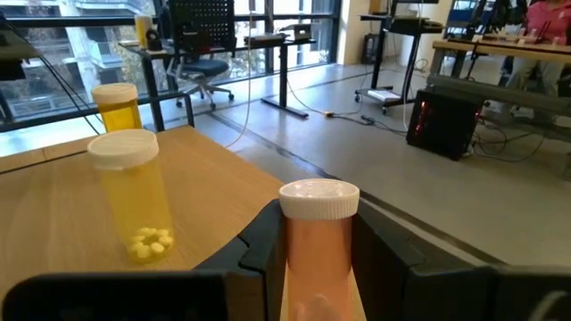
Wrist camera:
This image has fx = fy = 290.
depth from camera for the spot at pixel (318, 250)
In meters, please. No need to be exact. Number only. 0.1
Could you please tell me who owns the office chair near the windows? Sorry, the photo can't show that.
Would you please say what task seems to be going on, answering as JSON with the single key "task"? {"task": "gripping a bottle with a white lid"}
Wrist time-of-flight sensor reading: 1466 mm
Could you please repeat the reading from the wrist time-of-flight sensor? 1466 mm
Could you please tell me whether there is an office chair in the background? Yes, there is an office chair near the windows.
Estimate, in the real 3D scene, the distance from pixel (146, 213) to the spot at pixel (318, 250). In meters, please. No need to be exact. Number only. 0.1
